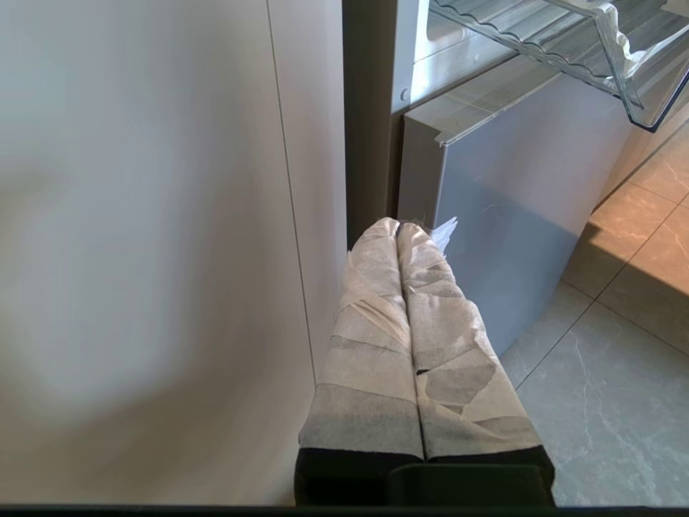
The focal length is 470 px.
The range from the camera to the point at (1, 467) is 35.7 cm.
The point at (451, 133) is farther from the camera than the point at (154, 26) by 14.3 cm.
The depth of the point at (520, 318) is 103.9 cm.
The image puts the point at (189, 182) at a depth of 33.5 cm.
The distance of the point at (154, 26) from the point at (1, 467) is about 33.7 cm.
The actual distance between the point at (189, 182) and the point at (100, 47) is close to 10.4 cm.
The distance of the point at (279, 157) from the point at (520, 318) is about 81.9 cm.
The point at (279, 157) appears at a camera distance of 38.4 cm.
